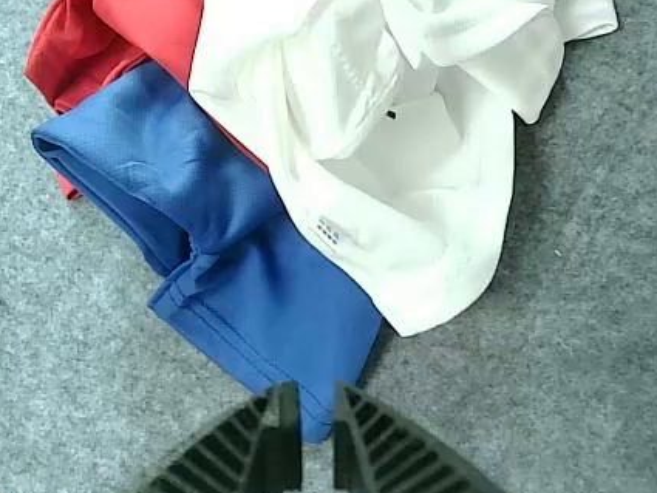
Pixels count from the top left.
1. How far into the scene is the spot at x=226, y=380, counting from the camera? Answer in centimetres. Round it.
The spot at x=226, y=380 sits about 31 centimetres away.
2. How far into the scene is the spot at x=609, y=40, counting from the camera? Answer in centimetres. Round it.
The spot at x=609, y=40 sits about 29 centimetres away.
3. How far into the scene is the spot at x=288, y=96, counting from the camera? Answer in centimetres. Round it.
The spot at x=288, y=96 sits about 22 centimetres away.
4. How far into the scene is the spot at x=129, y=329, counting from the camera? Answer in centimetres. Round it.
The spot at x=129, y=329 sits about 32 centimetres away.
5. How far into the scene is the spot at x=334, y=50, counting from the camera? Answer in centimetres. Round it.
The spot at x=334, y=50 sits about 20 centimetres away.
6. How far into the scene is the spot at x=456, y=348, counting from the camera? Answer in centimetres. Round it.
The spot at x=456, y=348 sits about 28 centimetres away.
